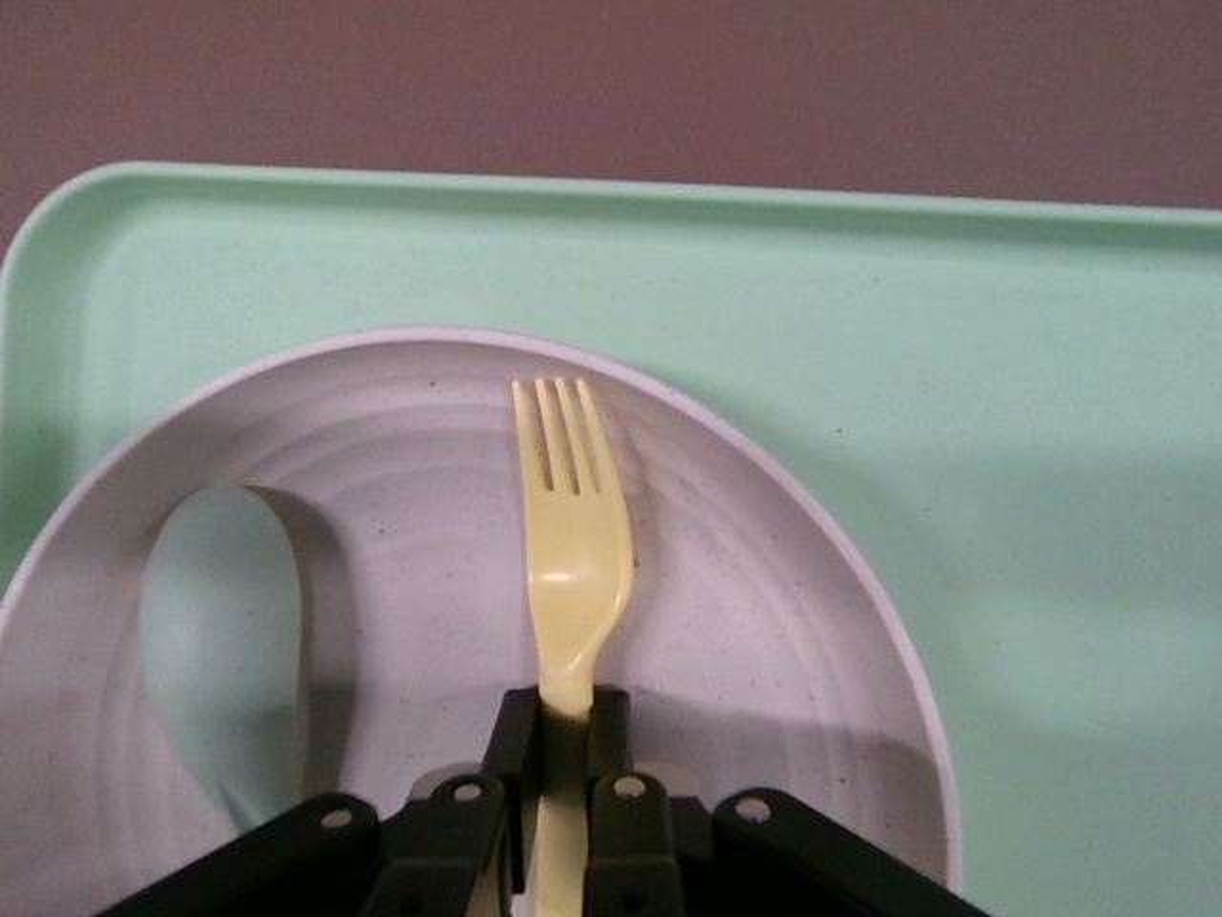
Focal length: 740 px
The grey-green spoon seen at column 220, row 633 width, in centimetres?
Approximately 3.3 centimetres.
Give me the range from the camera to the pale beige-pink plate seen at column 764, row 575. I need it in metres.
Depth: 0.152 metres.
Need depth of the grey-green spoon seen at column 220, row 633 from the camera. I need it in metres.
0.148 metres from the camera.
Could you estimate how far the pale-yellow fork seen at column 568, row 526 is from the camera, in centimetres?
The depth is 14.7 centimetres.
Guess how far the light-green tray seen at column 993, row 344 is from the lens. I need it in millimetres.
Approximately 155 millimetres.
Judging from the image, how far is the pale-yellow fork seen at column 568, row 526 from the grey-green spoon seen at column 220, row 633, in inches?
I get 2.9 inches.
